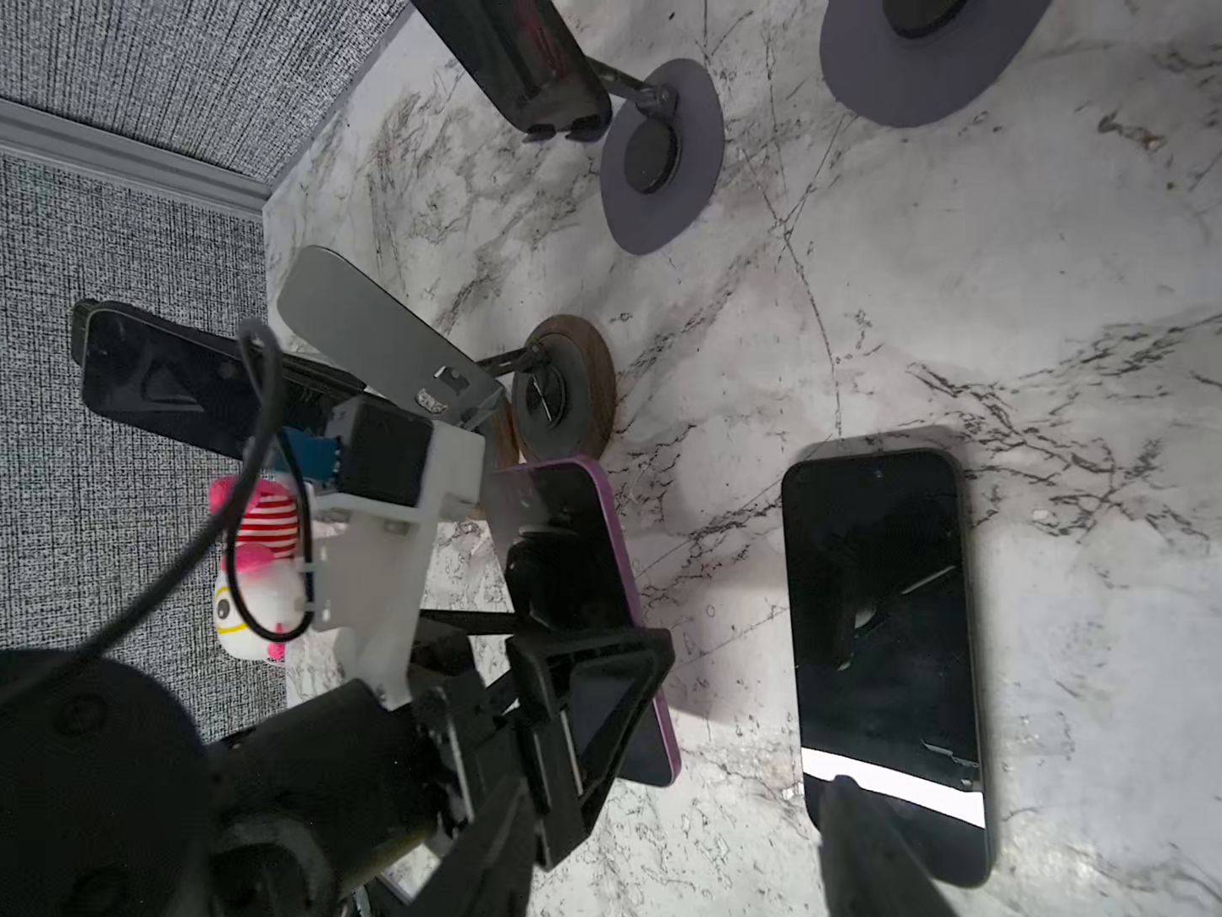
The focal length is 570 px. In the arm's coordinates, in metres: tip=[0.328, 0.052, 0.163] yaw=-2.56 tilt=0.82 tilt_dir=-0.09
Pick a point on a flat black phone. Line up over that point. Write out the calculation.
Flat black phone: pixel (883, 632)
Going straight down, the gripper lands at: (921, 638)
Gap right in the image ~ -0.014 m
Gap up in the image ~ 0.000 m
Image right, in the arm's axes = (cos(yaw), sin(yaw)) = (cos(-2.56), sin(-2.56)) = (-0.836, -0.549)
Image up, in the arm's axes = (-sin(yaw), cos(yaw)) = (0.549, -0.836)
Move = gap right * image right + gap up * image up = -0.014 * (-0.836, -0.549) + 0.000 * (0.549, -0.836) = (0.012, 0.008) m
New position = tip + move = (0.328, 0.052) + (0.012, 0.008) = (0.340, 0.060) m
Length of the move = sqrt(0.012**2 + 0.008**2) = 0.014 m
Already lined up (within 0.02 m)? 0.014 < 0.02, so yes
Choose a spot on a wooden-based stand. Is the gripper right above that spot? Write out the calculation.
Wooden-based stand: pixel (566, 395)
Going straight down, the gripper lands at: (921, 638)
Gap right in the image ~ -0.194 m
Gap up in the image ~ 0.101 m
Image right, in the arm's axes = (cos(yaw), sin(yaw)) = (cos(-2.56), sin(-2.56)) = (-0.836, -0.549)
Image up, in the arm's axes = (-sin(yaw), cos(yaw)) = (0.549, -0.836)
Move = gap right * image right + gap up * image up = -0.194 * (-0.836, -0.549) + 0.101 * (0.549, -0.836) = (0.218, 0.022) m
New position = tip + move = (0.328, 0.052) + (0.218, 0.022) = (0.546, 0.074) m
Length of the move = sqrt(0.218**2 + 0.022**2) = 0.219 m
Lined up (within 0.02 m)? 0.219 >= 0.02, so no
